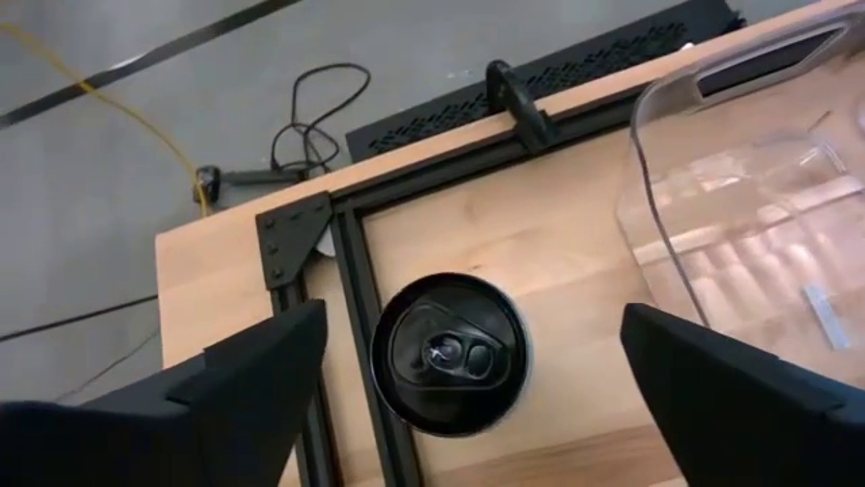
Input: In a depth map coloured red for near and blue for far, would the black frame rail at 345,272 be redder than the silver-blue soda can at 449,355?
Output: no
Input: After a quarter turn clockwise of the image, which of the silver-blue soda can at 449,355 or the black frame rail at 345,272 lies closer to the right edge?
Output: the black frame rail
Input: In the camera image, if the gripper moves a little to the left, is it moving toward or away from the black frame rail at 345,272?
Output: toward
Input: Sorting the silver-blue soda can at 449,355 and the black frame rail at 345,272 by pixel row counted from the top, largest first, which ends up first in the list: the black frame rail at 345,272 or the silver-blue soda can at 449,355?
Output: the silver-blue soda can
